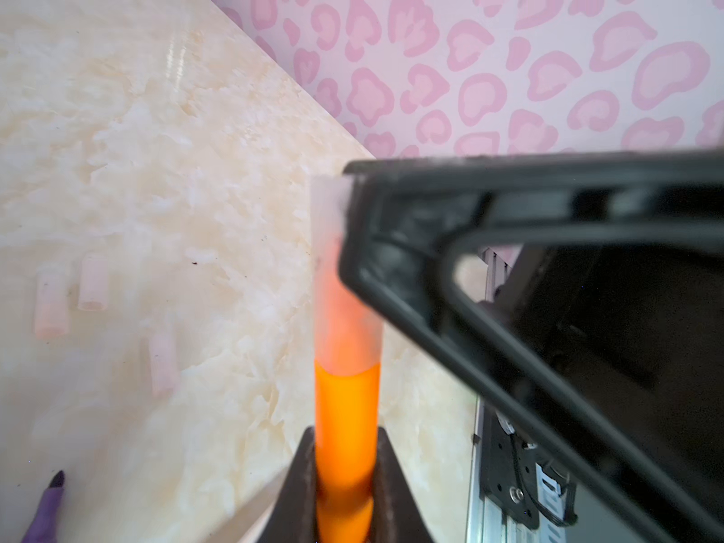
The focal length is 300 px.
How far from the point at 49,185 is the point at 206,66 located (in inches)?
10.71

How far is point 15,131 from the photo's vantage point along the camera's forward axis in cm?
21.9

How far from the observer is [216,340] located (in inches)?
9.06

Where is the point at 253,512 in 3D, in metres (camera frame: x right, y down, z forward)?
(-0.070, 0.145, 0.191)

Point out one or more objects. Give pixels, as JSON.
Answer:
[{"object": "orange pen", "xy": [346, 412]}]

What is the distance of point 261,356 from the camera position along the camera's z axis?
0.803ft

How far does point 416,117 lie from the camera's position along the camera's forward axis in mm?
547

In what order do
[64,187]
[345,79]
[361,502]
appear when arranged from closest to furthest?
[361,502] → [64,187] → [345,79]

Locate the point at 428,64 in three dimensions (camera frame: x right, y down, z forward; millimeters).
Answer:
(106, -314, 500)

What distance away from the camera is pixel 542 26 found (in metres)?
0.44

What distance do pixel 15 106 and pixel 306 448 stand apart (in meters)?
0.35

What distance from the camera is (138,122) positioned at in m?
0.29

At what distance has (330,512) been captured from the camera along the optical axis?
63 mm

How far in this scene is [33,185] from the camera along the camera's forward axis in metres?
0.21

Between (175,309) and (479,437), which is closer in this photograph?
(175,309)

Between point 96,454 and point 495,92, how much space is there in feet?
2.00

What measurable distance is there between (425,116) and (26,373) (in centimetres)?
57.6

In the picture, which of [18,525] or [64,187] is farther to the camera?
[64,187]
